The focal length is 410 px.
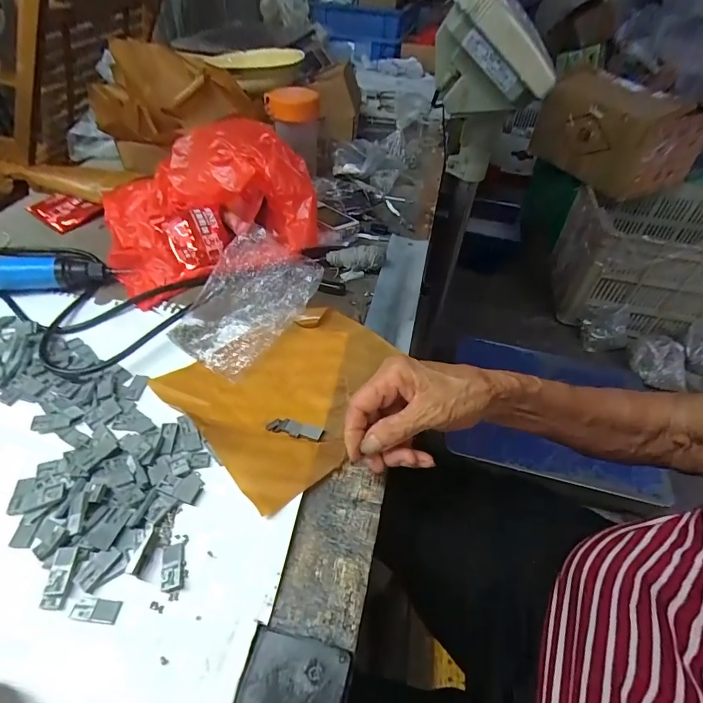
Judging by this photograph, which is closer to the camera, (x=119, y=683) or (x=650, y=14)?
(x=119, y=683)

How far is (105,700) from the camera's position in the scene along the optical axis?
23.6 cm

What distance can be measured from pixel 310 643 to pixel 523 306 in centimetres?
158.2

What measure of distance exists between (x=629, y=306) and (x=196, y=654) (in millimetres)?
1553

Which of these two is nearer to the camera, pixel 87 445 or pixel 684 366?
pixel 87 445

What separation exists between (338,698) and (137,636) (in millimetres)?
129

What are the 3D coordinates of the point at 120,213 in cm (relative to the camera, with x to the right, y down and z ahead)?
(-31.2, -18.7, 55.9)

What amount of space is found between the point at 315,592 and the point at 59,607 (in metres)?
0.163

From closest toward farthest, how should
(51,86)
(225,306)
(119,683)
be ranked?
(119,683)
(225,306)
(51,86)

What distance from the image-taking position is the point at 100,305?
18.97 inches

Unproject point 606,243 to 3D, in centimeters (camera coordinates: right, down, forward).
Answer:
(75.5, -31.8, 122.3)

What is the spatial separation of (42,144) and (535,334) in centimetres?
183.1

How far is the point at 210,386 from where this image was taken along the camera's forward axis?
39.3 centimetres

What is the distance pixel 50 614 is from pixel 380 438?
23.7 centimetres

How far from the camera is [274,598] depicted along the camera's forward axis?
0.269m

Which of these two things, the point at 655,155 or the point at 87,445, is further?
the point at 655,155

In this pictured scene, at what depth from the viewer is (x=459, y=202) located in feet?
2.253

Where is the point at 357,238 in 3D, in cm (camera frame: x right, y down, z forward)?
(0.9, -16.1, 58.8)

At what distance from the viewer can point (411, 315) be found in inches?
18.81

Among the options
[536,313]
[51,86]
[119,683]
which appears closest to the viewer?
[119,683]

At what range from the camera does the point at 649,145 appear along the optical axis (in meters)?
1.161

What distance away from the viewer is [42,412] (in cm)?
36.1

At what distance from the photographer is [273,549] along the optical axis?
286 millimetres
